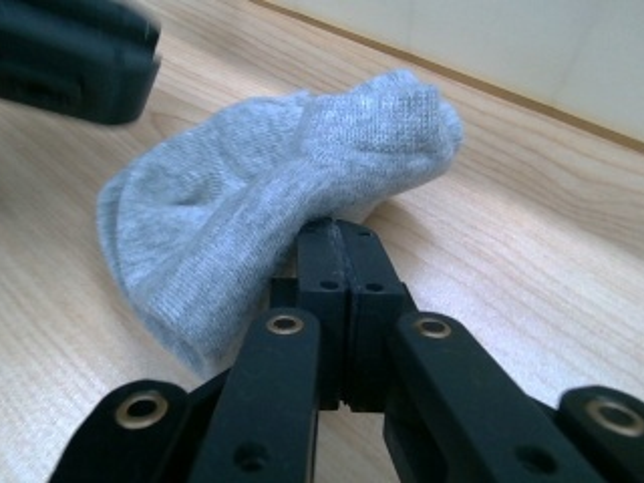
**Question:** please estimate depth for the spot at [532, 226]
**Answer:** 13 centimeters

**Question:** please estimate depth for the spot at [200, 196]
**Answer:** 11 centimeters

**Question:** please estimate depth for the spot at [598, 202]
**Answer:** 14 centimeters

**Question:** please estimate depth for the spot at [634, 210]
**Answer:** 14 centimeters

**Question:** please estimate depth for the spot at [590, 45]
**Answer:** 13 centimeters

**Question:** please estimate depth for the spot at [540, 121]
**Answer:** 16 centimeters

